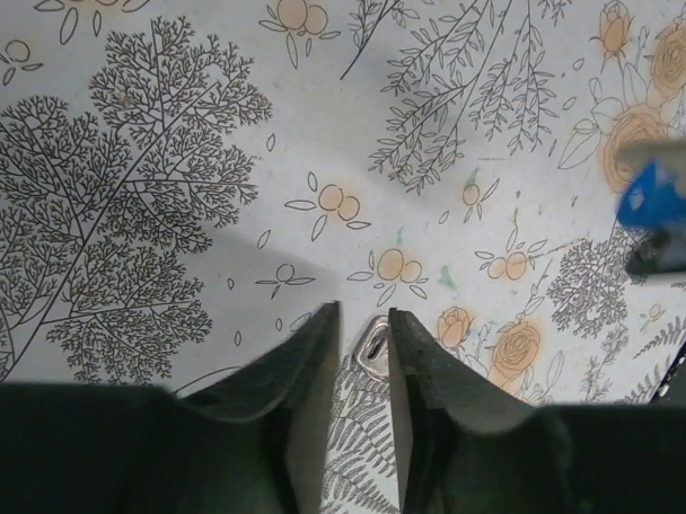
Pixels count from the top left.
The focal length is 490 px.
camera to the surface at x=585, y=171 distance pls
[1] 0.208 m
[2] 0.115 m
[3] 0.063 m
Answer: 1
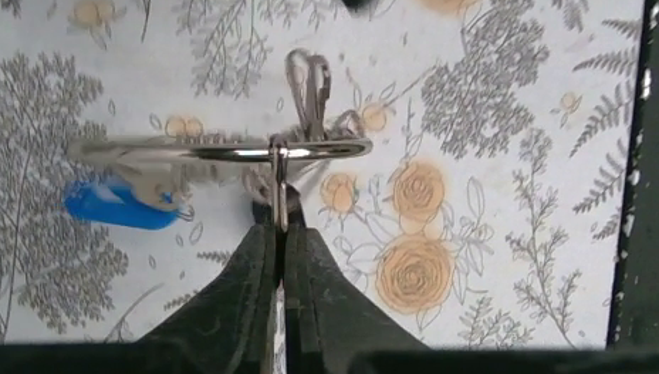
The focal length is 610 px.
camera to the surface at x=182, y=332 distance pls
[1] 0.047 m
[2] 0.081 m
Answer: 2
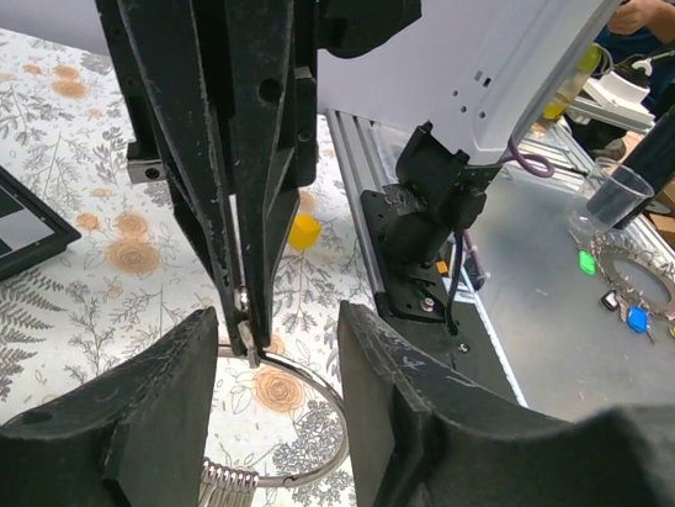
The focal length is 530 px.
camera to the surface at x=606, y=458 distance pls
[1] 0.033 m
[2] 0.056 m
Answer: 1
